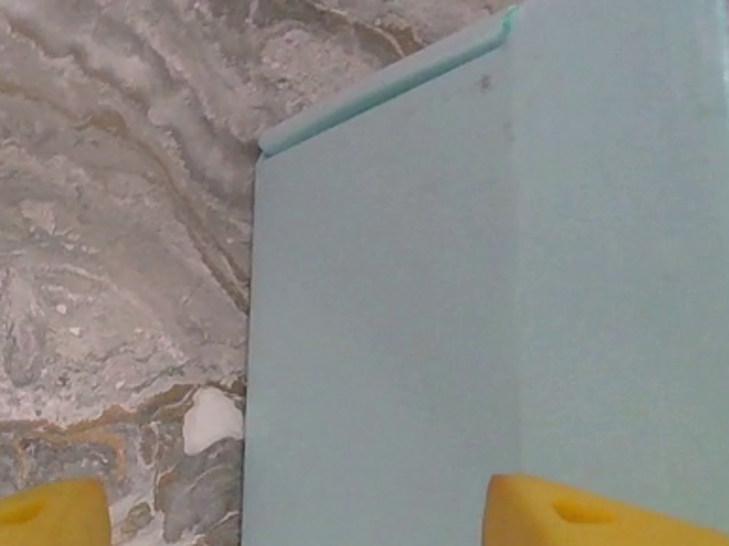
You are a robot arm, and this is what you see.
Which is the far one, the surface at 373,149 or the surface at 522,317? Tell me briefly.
The surface at 373,149, it's more distant.
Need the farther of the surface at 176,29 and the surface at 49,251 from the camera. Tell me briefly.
The surface at 176,29 lies farther out.
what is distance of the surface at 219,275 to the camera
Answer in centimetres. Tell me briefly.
The surface at 219,275 sits about 21.9 centimeters away.
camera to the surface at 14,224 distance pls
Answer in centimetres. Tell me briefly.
The camera is 18.7 centimeters from the surface at 14,224.
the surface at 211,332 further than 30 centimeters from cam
no
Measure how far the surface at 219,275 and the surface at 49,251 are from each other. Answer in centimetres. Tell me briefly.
5.0 centimeters or so.
